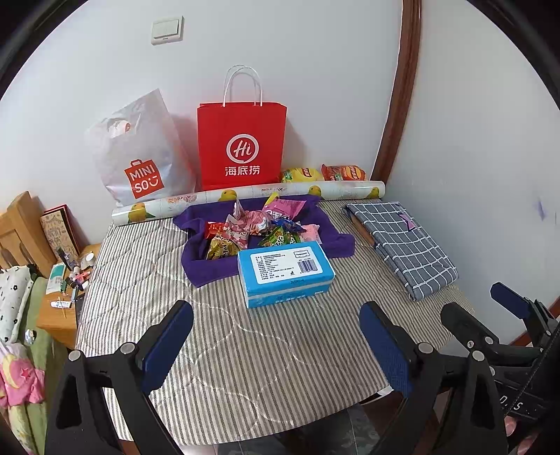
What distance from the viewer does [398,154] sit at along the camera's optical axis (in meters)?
0.711

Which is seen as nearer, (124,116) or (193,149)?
(124,116)

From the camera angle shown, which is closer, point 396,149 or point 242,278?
point 242,278

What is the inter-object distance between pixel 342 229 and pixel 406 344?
51.3 centimetres

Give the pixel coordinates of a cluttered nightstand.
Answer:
[63, 290]

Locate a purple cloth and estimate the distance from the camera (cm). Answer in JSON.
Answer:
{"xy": [207, 265], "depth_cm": 37.5}

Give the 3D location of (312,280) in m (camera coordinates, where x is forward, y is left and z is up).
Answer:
(0.354, -0.061, -0.061)

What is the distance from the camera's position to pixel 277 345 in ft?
1.027

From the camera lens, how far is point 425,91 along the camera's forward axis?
476 mm

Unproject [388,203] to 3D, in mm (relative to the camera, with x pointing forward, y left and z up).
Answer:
(628, -367, 129)

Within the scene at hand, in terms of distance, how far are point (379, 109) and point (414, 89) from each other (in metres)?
0.179

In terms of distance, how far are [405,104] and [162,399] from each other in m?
1.058

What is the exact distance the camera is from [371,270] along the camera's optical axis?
1.486 ft

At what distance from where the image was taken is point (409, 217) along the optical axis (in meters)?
0.587

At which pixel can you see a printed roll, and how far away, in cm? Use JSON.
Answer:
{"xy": [257, 192], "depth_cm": 55.7}

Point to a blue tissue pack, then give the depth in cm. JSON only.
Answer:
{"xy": [285, 271], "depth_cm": 35.3}

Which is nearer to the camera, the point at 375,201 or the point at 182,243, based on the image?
the point at 182,243

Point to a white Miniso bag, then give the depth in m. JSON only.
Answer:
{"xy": [139, 154], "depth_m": 0.401}

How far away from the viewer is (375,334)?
9.1 cm

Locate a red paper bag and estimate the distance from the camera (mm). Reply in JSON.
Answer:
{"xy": [242, 143], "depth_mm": 506}

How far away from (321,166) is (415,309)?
58.8 cm

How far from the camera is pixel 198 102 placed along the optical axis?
48.1 cm

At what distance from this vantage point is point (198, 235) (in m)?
0.433
